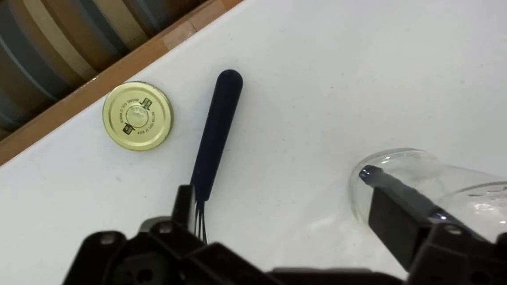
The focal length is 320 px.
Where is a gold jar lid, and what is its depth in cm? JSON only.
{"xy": [138, 111], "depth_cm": 31.1}
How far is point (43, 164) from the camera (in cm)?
33.2
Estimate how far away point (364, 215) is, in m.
0.334
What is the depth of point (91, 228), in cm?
34.6
